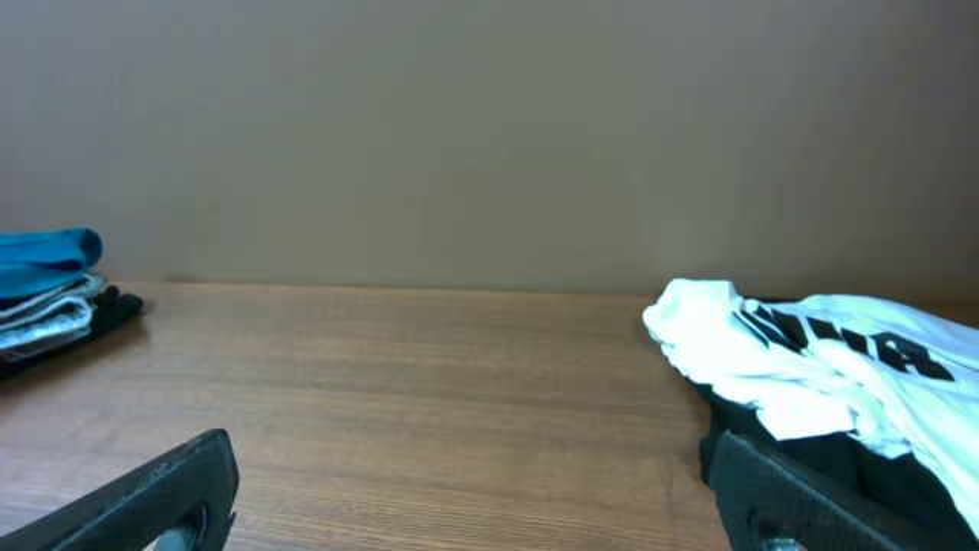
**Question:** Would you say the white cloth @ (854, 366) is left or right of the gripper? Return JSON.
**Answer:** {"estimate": "right"}

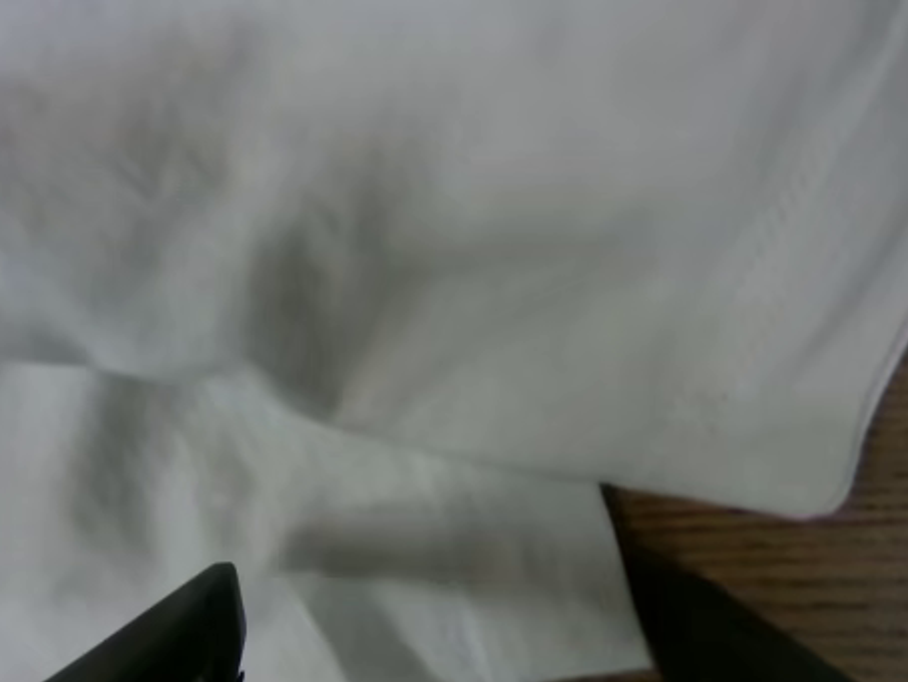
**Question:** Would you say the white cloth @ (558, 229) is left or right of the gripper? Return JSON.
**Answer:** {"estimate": "right"}

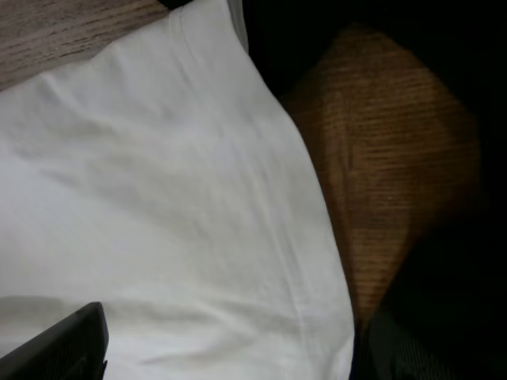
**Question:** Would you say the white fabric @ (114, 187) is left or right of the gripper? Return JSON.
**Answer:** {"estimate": "left"}

